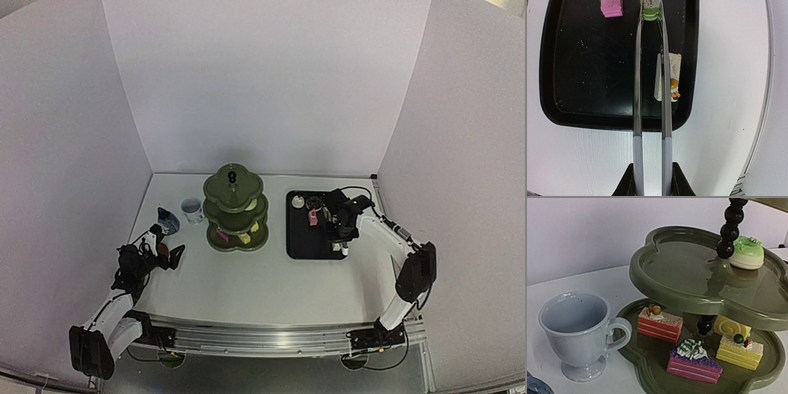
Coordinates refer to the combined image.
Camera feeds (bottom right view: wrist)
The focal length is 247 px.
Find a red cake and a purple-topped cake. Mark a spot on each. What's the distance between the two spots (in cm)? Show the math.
Red cake: at (660, 324), depth: about 36.8 cm
Purple-topped cake: at (695, 361), depth: about 32.0 cm
Gap in the image plane: about 6.8 cm
Depth gap = 36.8 - 32.0 = 4.8 cm
Distance = sqrt(gap in the image plane^2 + depth gap^2) = sqrt(6.8^2 + 4.8^2) = 8.3 cm
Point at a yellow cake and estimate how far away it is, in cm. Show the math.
Position in the image: (739, 350)
Edges: (735, 365), (743, 343)
Apparent size = sqrt((743 - 735)^2 + (365 - 343)^2) = 23 px
True size: about 3.4 cm
Distance = focal length * true size / apparent size = 247 * 3.4 / 23 = 36.5 cm
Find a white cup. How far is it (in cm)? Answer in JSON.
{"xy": [579, 334], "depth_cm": 25.2}
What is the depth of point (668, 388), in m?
0.309
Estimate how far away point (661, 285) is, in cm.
23.9
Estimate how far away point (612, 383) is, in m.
0.321
